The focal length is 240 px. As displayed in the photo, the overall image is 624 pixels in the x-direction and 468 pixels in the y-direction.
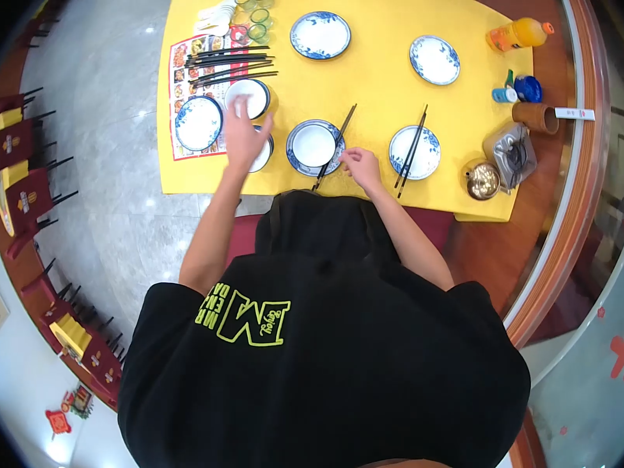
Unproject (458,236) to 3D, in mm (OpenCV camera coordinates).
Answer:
(761, 9, 1084)

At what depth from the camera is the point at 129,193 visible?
1.664 m

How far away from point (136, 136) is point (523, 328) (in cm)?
256.9

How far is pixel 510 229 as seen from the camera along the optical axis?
0.678 metres

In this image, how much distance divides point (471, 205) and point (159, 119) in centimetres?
111.2

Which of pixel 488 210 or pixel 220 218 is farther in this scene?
pixel 488 210

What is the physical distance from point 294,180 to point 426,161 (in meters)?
0.398

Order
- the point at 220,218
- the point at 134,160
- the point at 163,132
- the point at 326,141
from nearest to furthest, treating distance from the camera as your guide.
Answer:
the point at 220,218 → the point at 326,141 → the point at 163,132 → the point at 134,160

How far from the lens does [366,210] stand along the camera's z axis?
0.563 metres

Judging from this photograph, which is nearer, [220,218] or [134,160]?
[220,218]

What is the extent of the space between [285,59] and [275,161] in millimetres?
311

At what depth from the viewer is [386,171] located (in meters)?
0.657

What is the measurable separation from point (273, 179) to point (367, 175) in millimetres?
304

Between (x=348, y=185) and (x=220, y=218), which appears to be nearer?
(x=220, y=218)

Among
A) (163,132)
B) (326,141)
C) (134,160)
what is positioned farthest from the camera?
(134,160)

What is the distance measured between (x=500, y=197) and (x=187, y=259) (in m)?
0.959

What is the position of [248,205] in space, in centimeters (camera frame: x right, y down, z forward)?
(-42.0, -18.5, 153.4)

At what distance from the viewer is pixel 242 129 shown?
43.1 cm

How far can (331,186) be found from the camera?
0.695 metres

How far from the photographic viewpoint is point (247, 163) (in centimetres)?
44.5

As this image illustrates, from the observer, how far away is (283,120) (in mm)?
625

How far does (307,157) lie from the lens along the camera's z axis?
24.51 inches

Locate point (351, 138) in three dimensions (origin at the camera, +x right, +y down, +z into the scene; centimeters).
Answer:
(10.9, -27.1, 63.7)
